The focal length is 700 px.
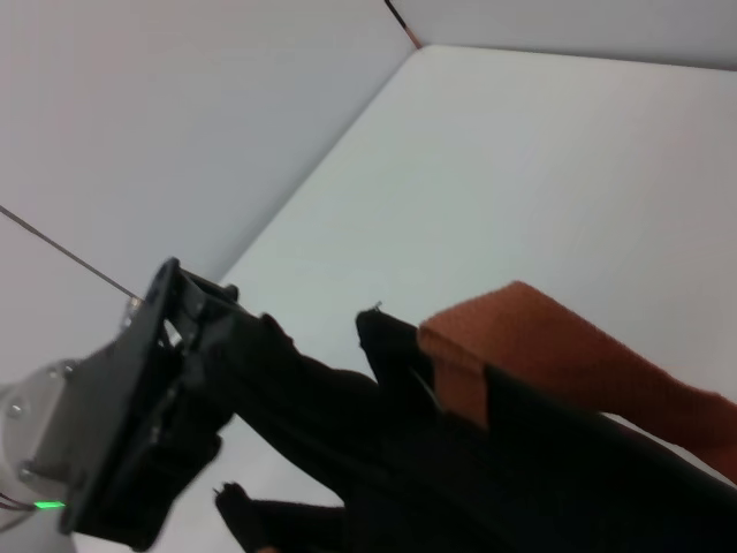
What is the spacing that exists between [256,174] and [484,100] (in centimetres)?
25.4

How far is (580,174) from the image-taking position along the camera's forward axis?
510mm

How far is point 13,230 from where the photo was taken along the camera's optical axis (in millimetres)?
635

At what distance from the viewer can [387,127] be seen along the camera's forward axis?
70.6 centimetres

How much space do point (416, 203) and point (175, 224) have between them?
0.262 metres

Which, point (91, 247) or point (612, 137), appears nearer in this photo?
point (612, 137)

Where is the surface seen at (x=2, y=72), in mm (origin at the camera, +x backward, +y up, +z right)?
(-588, 172, -312)

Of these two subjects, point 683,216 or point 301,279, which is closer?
point 683,216

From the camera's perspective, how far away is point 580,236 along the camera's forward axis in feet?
1.564

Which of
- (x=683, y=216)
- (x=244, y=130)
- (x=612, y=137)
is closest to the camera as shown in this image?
(x=683, y=216)

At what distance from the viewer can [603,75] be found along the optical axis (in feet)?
1.833

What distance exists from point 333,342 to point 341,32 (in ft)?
1.162

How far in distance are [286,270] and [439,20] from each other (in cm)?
29.3

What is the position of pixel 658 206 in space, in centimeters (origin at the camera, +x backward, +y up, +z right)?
(-45.4, 4.6, 18.2)

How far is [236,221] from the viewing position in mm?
746

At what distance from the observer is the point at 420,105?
0.692m

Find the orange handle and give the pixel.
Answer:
(541, 351)

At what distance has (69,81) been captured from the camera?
61.7cm
